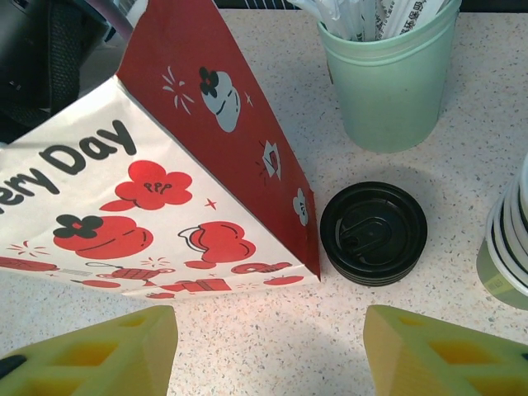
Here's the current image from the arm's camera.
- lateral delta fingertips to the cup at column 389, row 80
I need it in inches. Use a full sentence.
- The lateral shift required before the jaws line up with the cup at column 389, row 80 is 3.9 in right.
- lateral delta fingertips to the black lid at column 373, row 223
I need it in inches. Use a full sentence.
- The lateral shift required before the jaws line up with the black lid at column 373, row 223 is 3.9 in right.
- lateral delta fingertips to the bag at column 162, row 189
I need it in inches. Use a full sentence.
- The lateral shift required before the jaws line up with the bag at column 162, row 189 is 2.0 in left.
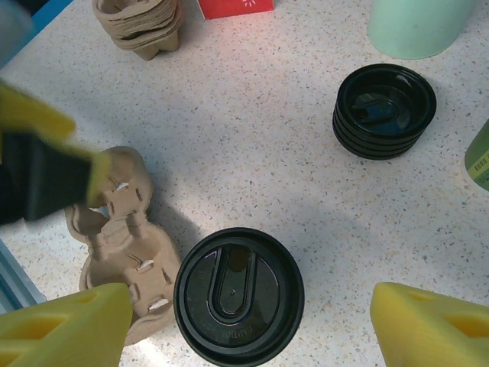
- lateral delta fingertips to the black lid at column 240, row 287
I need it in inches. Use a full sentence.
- The lateral shift required before the jaws line up with the black lid at column 240, row 287 is 0.2 in left.
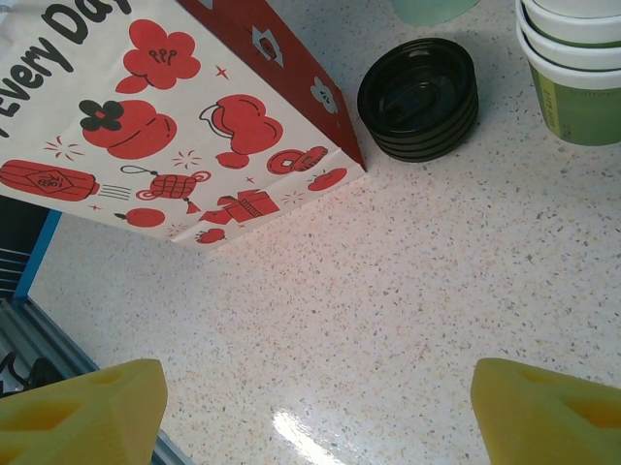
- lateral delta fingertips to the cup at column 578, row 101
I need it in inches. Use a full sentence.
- The lateral shift required before the jaws line up with the cup at column 578, row 101 is 5.7 in right.
